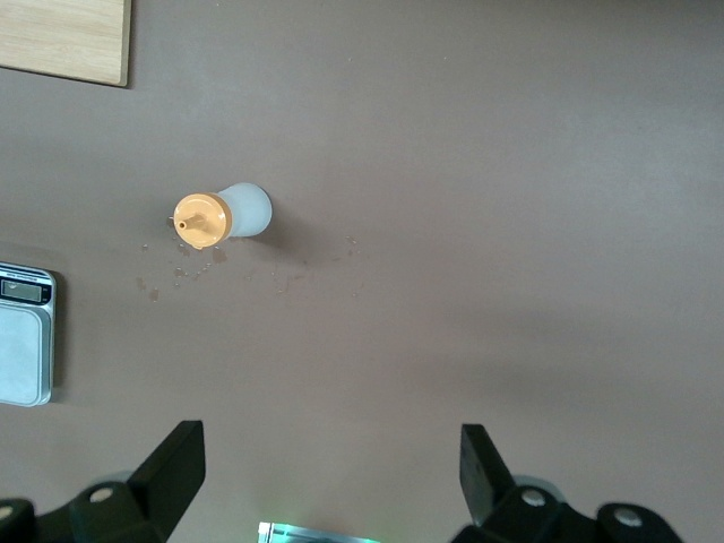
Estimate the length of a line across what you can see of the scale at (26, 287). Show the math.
True size ≈ 19.9 cm
Edges: (28, 267), (28, 406)
Size in the image = 406 − 267 = 139 px
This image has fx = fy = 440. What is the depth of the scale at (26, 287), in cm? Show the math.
Distance = focal length × true size ÷ size in the image = 440 × 19.9 ÷ 139 = 63.0 cm
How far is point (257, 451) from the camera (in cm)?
66.2
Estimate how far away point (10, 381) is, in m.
0.608
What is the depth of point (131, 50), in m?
0.550
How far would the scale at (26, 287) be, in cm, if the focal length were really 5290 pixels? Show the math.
Distance = focal length × true size ÷ size in the image = 5290 × 19.9 ÷ 139 = 757.3 cm
